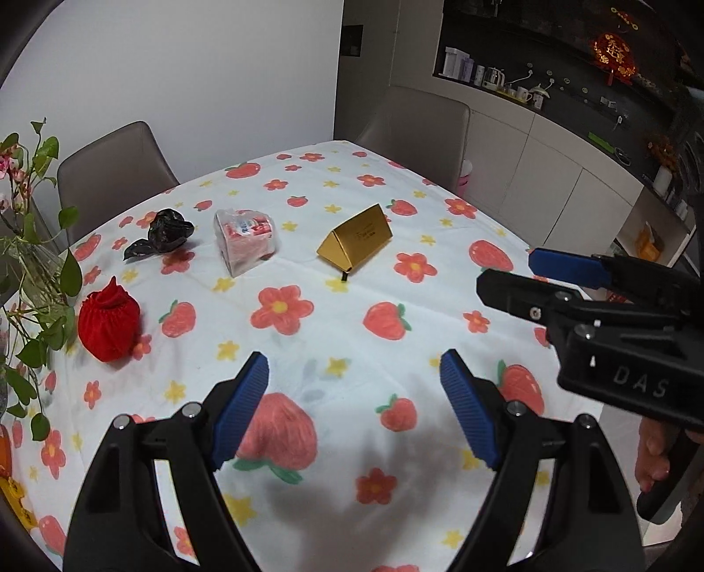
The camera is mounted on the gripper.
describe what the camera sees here A gripper's black and blue jaws reach over a table with a patterned cloth, holding a red pouch, a crumpled black bag, a clear plastic-wrapped item and a gold box, with chairs and a counter behind.
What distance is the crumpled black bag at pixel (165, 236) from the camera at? about 29.8 cm
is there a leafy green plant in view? Yes, there's a leafy plant at the left edge.
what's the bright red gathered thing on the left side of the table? a red drawstring pouch
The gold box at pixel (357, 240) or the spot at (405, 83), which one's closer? the gold box at pixel (357, 240)
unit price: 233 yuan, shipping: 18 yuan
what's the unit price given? The unit price is 233 yuan.
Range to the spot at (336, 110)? about 254.7 cm
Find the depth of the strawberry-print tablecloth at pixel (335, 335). about 26.9 cm
